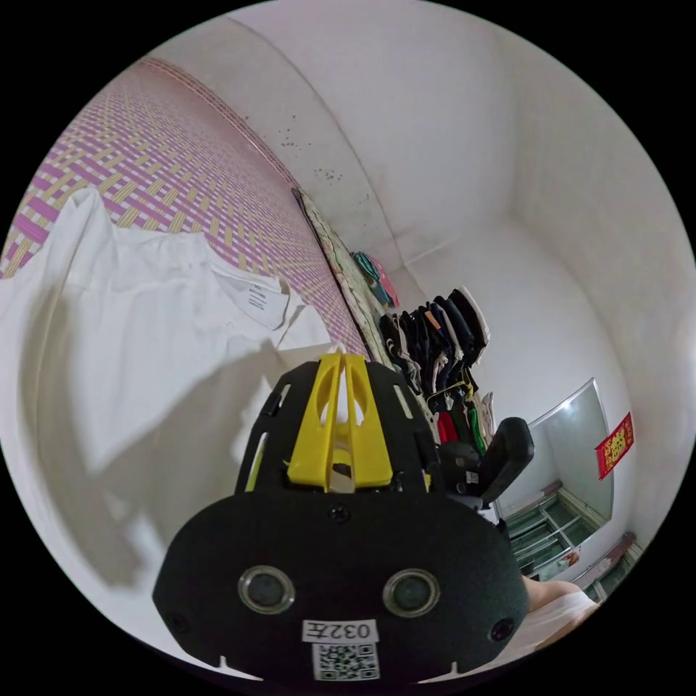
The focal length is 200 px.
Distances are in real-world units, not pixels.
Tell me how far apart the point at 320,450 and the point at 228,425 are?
0.102 m

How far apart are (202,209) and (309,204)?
1.200 metres

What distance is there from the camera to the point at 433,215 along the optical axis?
1.644m

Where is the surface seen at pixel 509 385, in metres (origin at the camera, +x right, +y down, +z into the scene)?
(1.381, 0.257, 1.444)

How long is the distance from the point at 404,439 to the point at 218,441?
125 mm

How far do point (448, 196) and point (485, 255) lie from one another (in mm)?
766

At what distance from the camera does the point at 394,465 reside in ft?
0.210

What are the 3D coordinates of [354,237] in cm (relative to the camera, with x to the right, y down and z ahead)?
(4.1, -111.4, 173.7)

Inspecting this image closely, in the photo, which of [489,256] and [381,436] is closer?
[381,436]

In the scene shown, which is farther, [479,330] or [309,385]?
[479,330]

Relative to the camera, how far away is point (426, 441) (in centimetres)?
7.2

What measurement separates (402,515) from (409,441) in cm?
3.0

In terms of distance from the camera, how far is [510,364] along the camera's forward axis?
4.828 ft

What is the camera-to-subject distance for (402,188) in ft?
4.418

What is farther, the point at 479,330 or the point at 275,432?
the point at 479,330

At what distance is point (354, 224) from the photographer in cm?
160.3

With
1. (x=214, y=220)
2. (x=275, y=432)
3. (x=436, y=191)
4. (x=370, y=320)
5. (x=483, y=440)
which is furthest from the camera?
(x=436, y=191)

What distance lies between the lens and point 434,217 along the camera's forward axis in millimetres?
1670

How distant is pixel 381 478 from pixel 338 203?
71.98 inches

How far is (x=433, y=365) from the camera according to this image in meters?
0.836

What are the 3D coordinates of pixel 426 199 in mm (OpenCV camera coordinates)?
(696, -1430, 1460)

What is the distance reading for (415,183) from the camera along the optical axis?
1309 mm

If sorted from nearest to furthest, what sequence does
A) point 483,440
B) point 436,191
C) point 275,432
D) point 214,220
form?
point 275,432 < point 214,220 < point 483,440 < point 436,191
